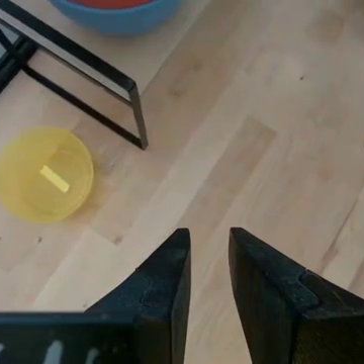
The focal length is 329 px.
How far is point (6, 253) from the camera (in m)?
0.413
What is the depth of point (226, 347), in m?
0.407
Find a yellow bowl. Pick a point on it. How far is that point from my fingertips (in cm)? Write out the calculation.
Where the fingertips would meet: at (213, 243), depth ≈ 11.0 cm
Yellow bowl: at (45, 174), depth ≈ 43.1 cm
Ahead = object depth − fingertip depth = 43.1 − 11.0 = 32.1 cm
Right of the fingertips ≈ -19.3 cm
Down from the fingertips ≈ -3.4 cm
Distance = √(ahead² + right² + down²) = √(32.1² + (-19.3)² + (-3.4)²) = 37.6 cm
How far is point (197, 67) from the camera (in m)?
0.475
